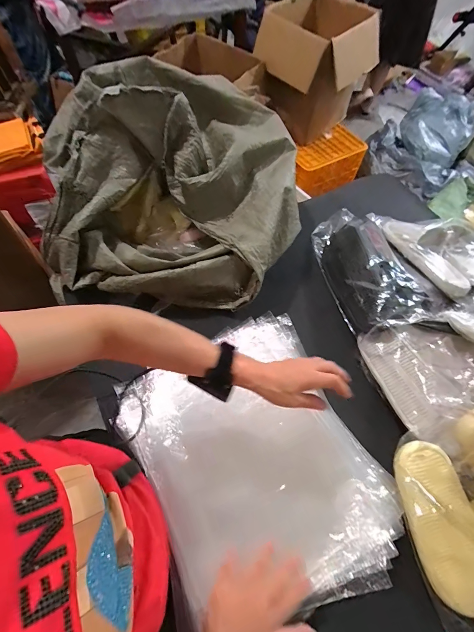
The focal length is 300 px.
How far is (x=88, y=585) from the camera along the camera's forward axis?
188mm

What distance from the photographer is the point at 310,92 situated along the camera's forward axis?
1.34 meters

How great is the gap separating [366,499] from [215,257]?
0.49m

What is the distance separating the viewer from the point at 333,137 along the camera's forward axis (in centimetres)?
162.1

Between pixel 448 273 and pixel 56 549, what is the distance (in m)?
0.72

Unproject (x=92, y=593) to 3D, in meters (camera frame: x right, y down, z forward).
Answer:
(-0.092, 0.177, 0.189)

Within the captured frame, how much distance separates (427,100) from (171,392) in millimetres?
2129

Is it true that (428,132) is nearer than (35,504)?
No

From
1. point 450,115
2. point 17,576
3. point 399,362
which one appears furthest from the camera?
point 450,115

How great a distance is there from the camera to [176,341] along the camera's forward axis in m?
0.34

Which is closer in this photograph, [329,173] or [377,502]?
[377,502]

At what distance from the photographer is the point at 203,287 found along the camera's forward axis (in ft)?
2.06

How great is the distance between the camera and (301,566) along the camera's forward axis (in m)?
0.41

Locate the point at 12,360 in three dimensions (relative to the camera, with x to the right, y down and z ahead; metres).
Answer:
(-0.171, 0.034, 0.225)

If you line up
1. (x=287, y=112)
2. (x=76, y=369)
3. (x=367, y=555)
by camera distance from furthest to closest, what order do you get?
1. (x=287, y=112)
2. (x=76, y=369)
3. (x=367, y=555)

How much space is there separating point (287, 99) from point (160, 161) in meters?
0.99

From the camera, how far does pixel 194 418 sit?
1.711 feet

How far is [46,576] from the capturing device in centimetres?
17.3

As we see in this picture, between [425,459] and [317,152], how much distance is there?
4.929ft

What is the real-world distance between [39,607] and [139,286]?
515 mm

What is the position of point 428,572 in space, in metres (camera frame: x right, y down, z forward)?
(0.296, 0.396, 0.456)

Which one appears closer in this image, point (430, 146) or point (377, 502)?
point (377, 502)

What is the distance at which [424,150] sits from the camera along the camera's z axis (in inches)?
63.75
